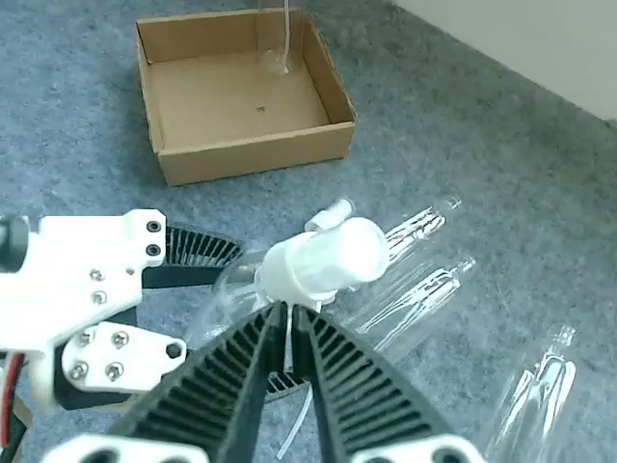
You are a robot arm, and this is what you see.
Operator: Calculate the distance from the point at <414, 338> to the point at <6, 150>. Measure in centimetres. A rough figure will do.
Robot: 35 centimeters.
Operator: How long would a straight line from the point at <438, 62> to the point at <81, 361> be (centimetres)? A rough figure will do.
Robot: 43 centimeters.
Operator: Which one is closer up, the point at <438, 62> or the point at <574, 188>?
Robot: The point at <574, 188>.
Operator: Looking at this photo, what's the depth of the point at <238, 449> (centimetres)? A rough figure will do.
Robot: 8 centimeters.
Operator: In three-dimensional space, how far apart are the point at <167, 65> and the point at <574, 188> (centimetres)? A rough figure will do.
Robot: 39 centimeters.
